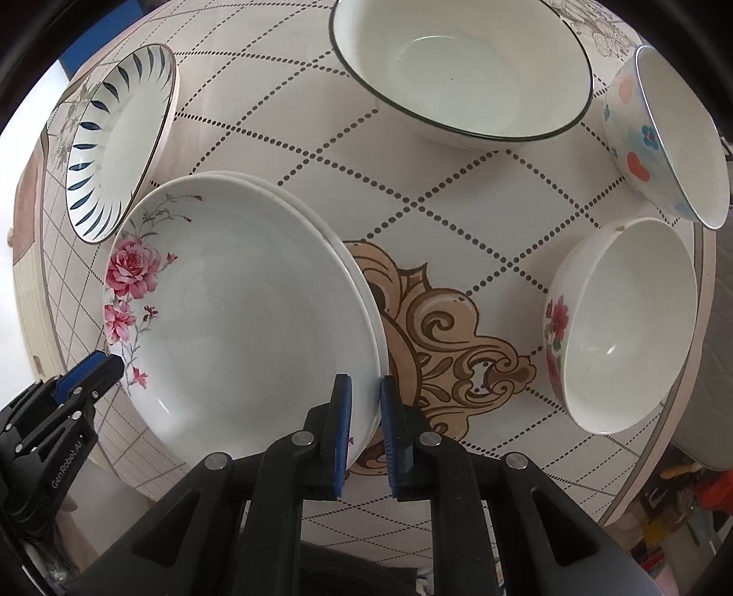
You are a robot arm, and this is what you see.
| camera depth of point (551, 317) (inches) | 4 |
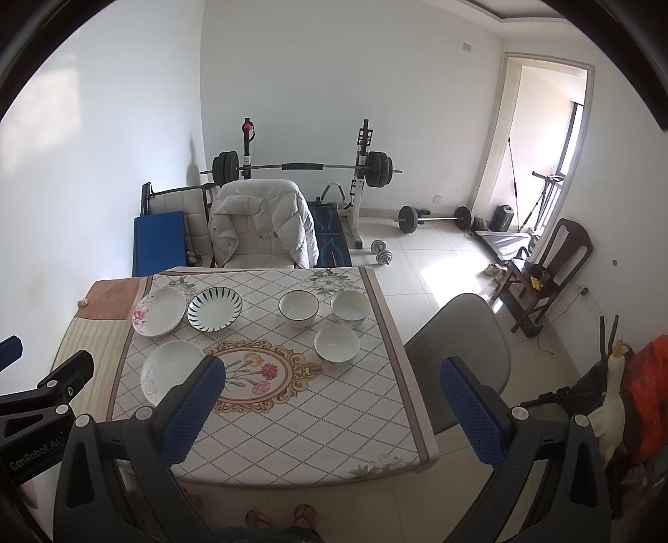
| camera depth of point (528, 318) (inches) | 68 |
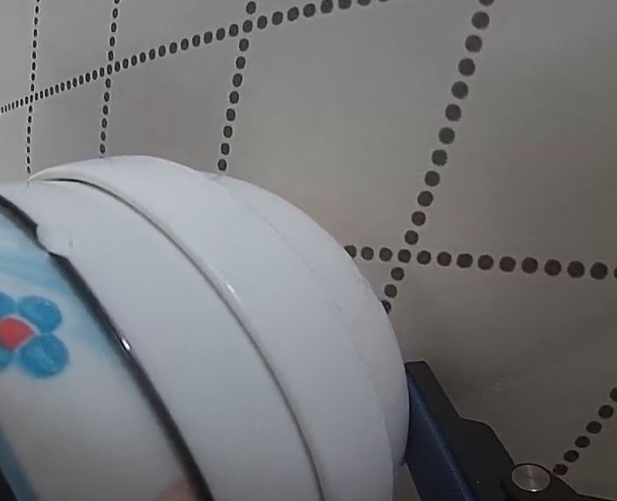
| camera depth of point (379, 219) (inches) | 5 |
